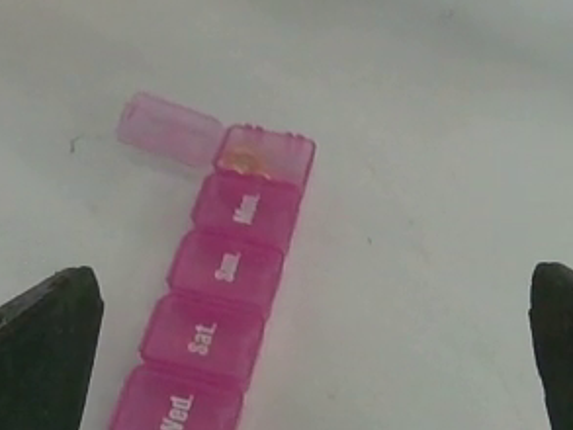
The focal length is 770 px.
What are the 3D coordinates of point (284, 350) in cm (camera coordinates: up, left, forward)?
(-5.0, 0.0, 28.7)

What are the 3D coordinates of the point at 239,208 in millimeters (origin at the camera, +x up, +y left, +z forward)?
(3, 18, 296)

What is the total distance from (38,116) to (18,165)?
1.13 inches

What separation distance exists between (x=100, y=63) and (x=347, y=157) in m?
0.13

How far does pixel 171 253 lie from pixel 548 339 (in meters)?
0.20

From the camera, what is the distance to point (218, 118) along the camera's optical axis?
1.161 ft

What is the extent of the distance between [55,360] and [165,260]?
18.2cm

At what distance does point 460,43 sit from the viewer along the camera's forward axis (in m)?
0.39

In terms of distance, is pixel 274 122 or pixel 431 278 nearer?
pixel 431 278

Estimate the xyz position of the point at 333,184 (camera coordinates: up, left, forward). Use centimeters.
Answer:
(1.3, -2.1, 33.3)

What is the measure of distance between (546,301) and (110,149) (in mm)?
243

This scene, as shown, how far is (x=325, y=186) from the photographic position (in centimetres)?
33.3

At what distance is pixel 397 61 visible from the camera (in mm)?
382

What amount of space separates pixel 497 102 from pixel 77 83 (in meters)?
0.20

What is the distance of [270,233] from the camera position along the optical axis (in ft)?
0.95

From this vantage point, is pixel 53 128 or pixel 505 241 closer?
pixel 505 241

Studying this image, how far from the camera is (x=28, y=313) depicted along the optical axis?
117 mm

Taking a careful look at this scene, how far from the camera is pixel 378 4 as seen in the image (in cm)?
40.8

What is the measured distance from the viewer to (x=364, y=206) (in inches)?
12.90

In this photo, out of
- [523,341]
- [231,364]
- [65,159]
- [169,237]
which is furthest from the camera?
[65,159]

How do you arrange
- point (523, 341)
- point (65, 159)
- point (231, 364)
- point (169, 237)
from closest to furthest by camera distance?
point (231, 364) < point (523, 341) < point (169, 237) < point (65, 159)

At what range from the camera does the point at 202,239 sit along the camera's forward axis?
0.29 m

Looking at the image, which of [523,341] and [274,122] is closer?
[523,341]
